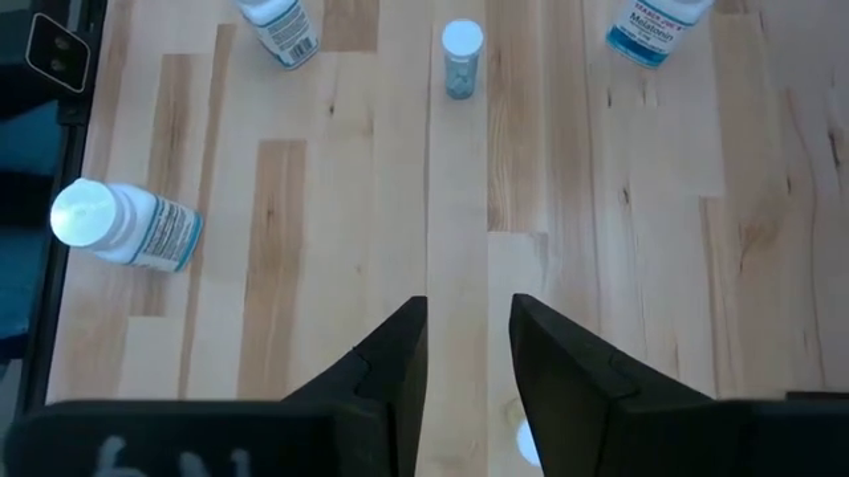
With the camera turning rightward, would whatever is at the centre of the current view leave the shot later or earlier than the white bottle at (x=116, y=220)? later
In pixel coordinates where y counts downward from the top row, which of the white cap at (x=460, y=33) or the white bottle at (x=116, y=220) has the smaller y value? the white cap
Rotate the picture 90 degrees clockwise: which edge, top or bottom, is the white bottle at (x=116, y=220) now closer to? top
